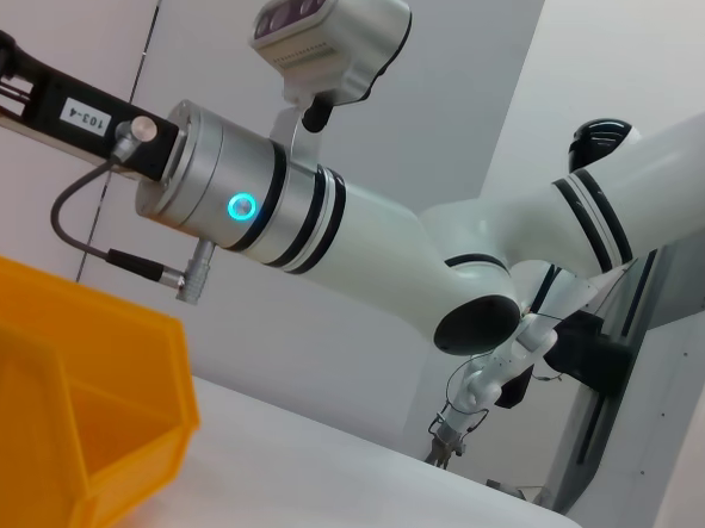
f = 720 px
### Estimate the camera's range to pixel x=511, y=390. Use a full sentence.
From the viewpoint of this photo, pixel x=511, y=390 is 76.3in away.

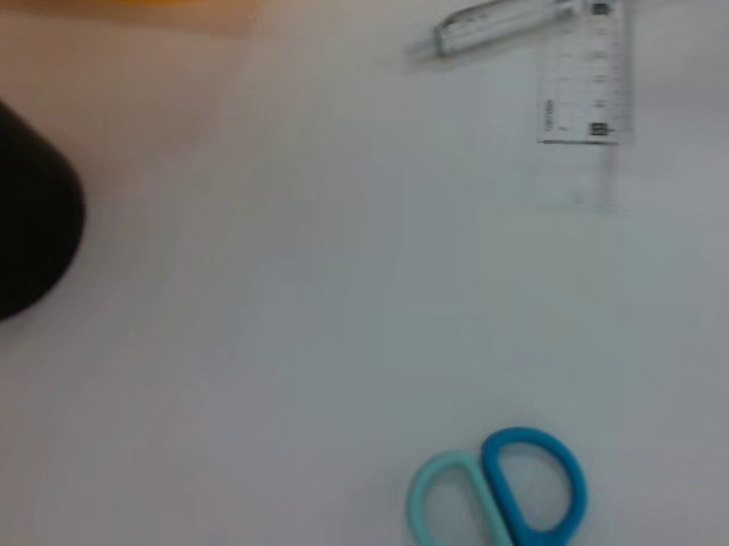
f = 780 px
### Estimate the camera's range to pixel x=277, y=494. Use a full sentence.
From the viewpoint of this photo, pixel x=277, y=494 is 9.6in away.

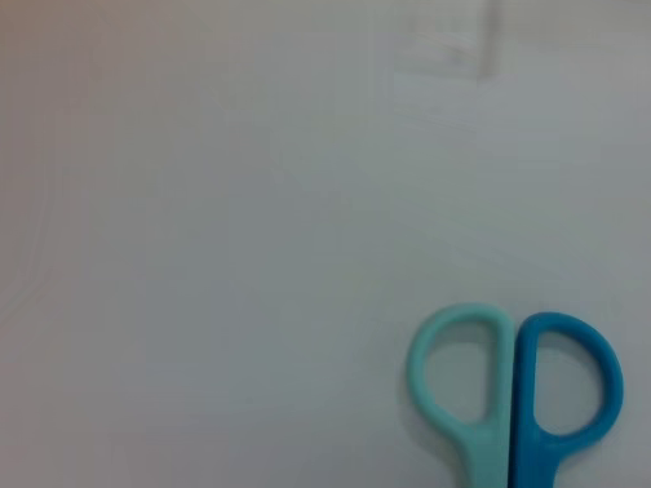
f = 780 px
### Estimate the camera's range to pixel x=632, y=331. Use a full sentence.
From the viewpoint of this photo, pixel x=632, y=331 is 8.1in away.

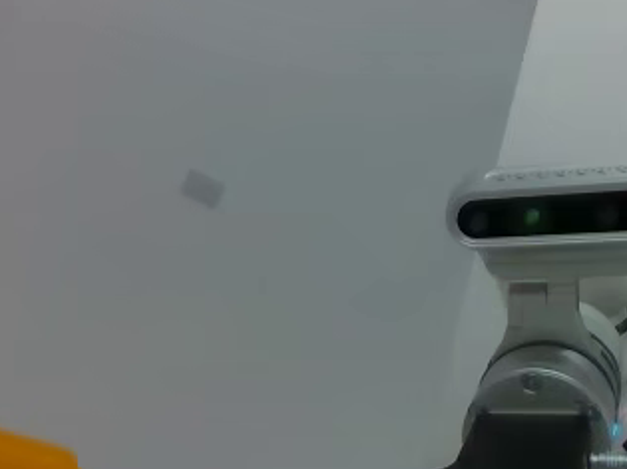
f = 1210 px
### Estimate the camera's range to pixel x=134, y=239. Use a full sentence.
From the viewpoint of this photo, pixel x=134, y=239 is 34.8in away.

